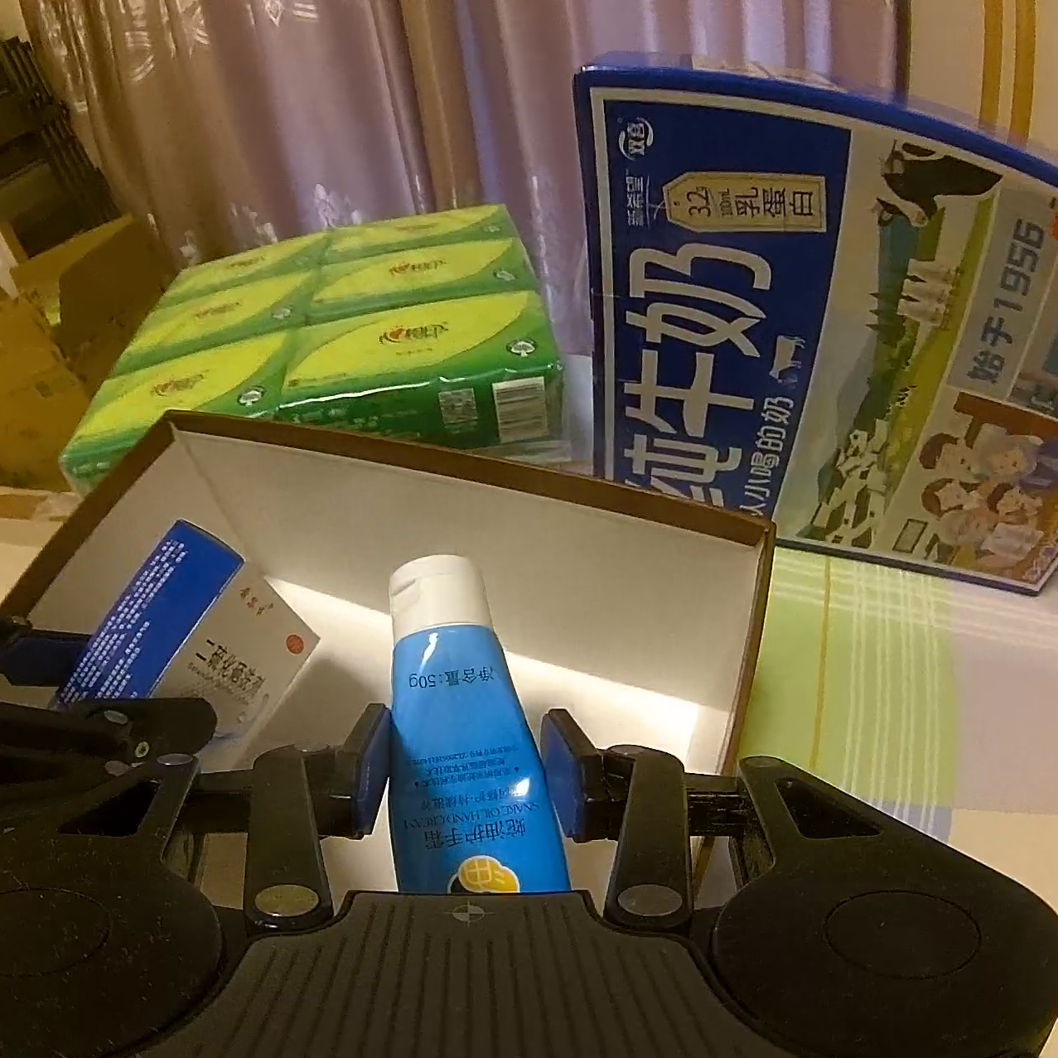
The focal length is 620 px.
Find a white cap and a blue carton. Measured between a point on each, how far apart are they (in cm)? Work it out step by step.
White cap: pixel (438, 588), depth ≈ 15.4 cm
Blue carton: pixel (862, 316), depth ≈ 18.8 cm
Gap across the image ≈ 18.9 cm
Depth gap = 18.8 - 15.4 = 3.4 cm
Distance = √(gap across the image² + depth gap²) = √(18.9² + 3.4²) = 19.2 cm
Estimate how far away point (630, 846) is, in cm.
6.8
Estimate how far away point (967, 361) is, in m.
0.180
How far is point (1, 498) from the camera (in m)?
0.940
